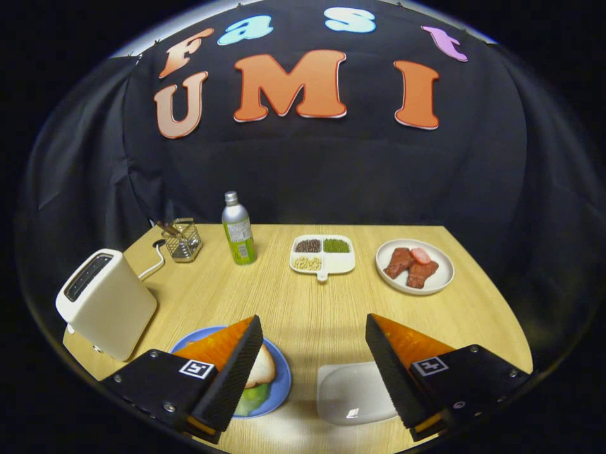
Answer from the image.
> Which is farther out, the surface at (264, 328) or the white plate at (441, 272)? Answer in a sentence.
When the surface at (264, 328) and the white plate at (441, 272) are compared by camera distance, the farther is the white plate at (441, 272).
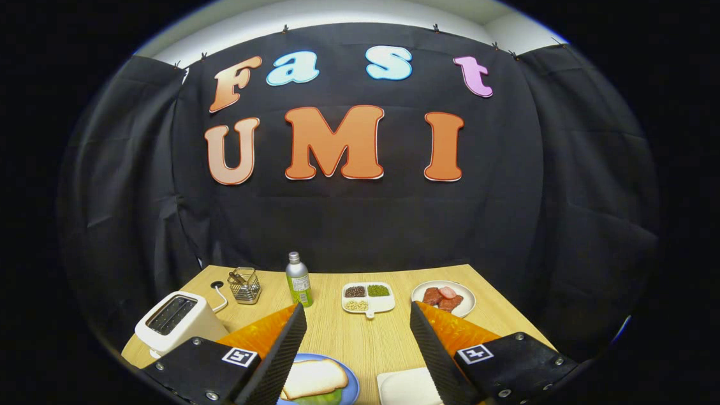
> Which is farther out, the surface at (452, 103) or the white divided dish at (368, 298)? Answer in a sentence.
When the surface at (452, 103) and the white divided dish at (368, 298) are compared by camera distance, the farther is the surface at (452, 103).
